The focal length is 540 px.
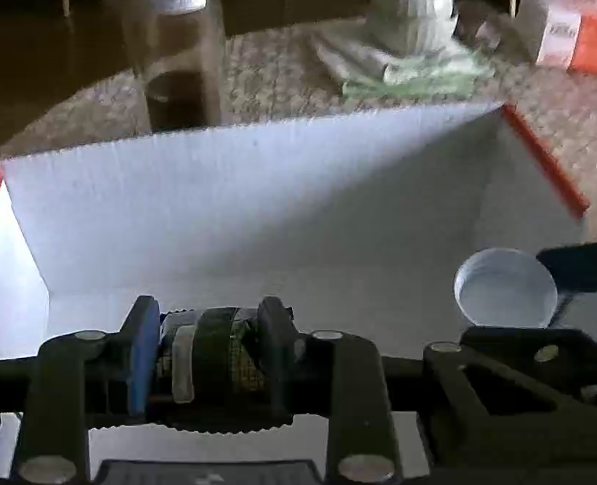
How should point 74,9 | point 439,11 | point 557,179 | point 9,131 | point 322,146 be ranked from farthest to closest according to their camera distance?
point 74,9
point 9,131
point 439,11
point 322,146
point 557,179

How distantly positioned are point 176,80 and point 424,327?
21.8 centimetres

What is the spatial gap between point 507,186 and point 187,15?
0.692 ft

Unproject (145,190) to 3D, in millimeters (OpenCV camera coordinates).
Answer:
(-79, -26, 273)

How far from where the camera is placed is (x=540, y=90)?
49.7 cm

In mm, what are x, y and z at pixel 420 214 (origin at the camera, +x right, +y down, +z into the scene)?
(74, -16, 326)

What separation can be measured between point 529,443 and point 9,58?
1.866 metres

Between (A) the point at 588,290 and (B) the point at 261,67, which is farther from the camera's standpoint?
(B) the point at 261,67

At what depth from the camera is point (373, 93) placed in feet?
1.562

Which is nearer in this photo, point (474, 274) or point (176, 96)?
point (474, 274)

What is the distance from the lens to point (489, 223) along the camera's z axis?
1.057 feet

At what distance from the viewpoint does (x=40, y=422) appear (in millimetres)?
68

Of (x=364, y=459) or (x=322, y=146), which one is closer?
(x=364, y=459)

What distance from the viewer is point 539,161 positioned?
25.6 centimetres

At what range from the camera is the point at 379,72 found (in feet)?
1.578

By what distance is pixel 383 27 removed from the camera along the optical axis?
48.9 centimetres

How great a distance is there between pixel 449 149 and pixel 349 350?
8.66 inches

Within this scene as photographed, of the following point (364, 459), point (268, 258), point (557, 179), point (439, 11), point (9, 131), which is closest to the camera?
point (364, 459)

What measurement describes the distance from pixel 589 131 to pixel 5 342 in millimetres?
493

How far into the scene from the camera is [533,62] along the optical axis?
1.753 ft

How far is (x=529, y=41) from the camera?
1.763 feet

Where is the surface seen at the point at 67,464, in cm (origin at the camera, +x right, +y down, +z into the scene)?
(-2.8, 2.9, 6.1)

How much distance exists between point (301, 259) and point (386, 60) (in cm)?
25.5
